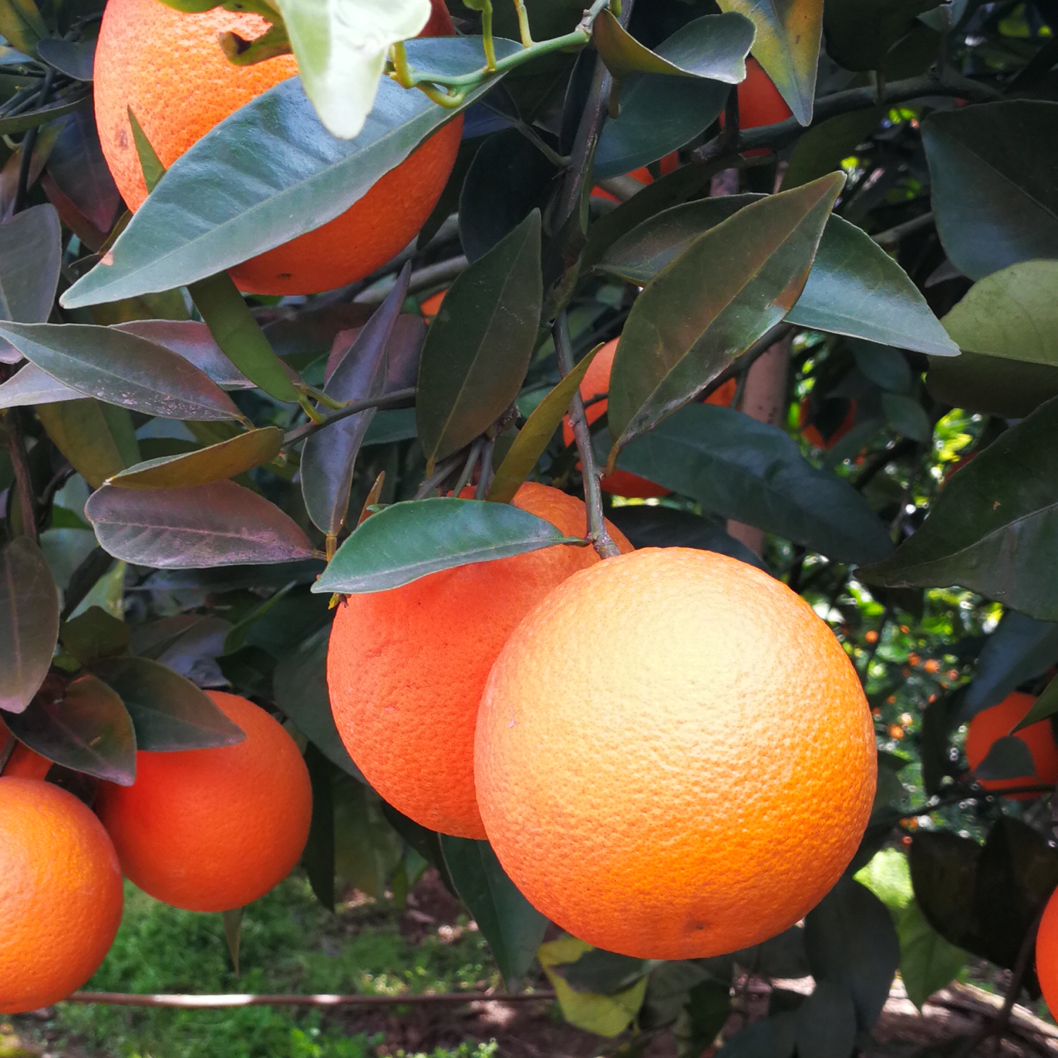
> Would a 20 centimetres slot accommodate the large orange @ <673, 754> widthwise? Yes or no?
Yes.
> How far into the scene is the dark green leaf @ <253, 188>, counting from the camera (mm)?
365 millimetres.
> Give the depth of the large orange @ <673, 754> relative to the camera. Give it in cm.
39 centimetres.
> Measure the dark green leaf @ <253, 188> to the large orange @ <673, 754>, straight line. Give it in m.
0.15 metres.
